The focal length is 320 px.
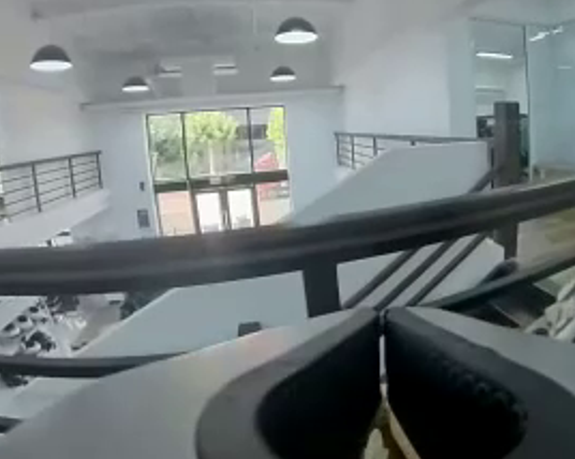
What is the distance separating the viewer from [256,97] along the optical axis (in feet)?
21.16

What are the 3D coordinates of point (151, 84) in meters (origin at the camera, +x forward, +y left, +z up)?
(6.326, 2.954, 2.840)

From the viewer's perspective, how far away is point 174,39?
578.7cm

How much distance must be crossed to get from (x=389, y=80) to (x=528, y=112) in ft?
6.49

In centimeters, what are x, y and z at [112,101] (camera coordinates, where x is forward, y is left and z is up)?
(636.5, 377.4, 245.9)

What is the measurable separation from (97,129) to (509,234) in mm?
7904

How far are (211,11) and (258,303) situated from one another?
572.5 cm

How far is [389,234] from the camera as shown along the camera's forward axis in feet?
1.89

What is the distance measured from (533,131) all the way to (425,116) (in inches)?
55.18

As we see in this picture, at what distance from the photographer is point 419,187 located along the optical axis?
1.93 metres

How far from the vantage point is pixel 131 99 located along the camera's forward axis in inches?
253.37

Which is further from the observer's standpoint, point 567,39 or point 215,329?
point 567,39

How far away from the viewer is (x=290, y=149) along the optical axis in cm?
698.1

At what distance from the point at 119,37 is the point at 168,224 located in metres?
4.25

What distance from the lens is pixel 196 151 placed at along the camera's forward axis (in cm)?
725.0

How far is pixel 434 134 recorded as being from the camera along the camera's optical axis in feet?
10.64

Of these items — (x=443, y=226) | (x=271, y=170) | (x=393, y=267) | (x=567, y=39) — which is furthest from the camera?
(x=271, y=170)

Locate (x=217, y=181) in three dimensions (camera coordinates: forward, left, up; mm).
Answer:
(7530, 1609, 1064)

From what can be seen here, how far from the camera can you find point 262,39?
589.4cm

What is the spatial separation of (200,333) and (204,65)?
579.7cm

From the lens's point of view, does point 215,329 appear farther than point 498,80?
No

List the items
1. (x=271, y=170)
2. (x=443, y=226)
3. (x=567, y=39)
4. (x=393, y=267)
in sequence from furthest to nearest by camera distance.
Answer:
(x=271, y=170) → (x=567, y=39) → (x=393, y=267) → (x=443, y=226)
